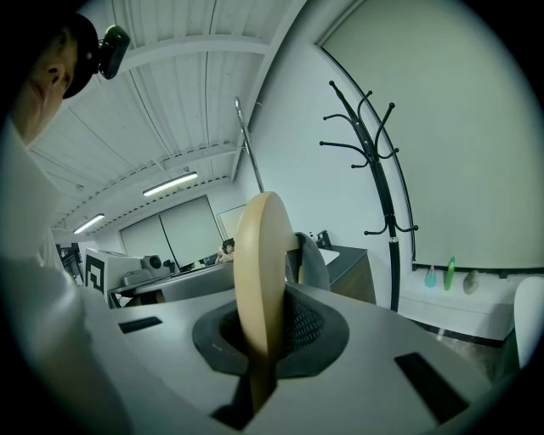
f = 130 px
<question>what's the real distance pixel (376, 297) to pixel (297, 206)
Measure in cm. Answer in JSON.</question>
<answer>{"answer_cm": 130.7}</answer>
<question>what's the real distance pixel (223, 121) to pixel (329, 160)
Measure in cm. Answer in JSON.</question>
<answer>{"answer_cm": 178.0}</answer>
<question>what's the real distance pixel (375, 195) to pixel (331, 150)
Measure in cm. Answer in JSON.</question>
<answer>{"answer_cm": 46.9}</answer>
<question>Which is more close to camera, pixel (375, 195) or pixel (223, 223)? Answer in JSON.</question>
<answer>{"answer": "pixel (375, 195)"}</answer>
